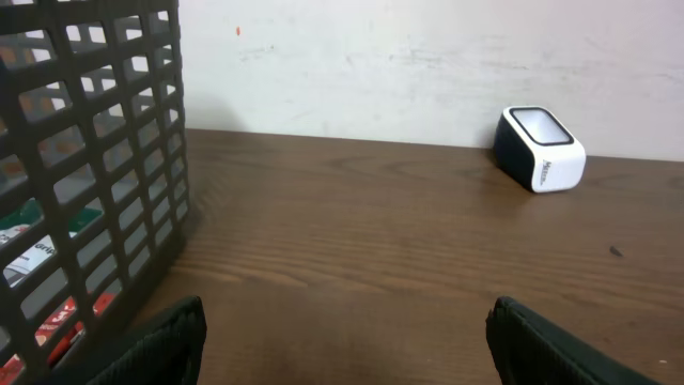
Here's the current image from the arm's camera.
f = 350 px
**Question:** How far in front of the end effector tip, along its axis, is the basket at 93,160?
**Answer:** Looking down the gripper's axis, the fingertips are behind the basket at 93,160 by 12.7 cm.

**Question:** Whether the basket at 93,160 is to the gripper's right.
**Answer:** no

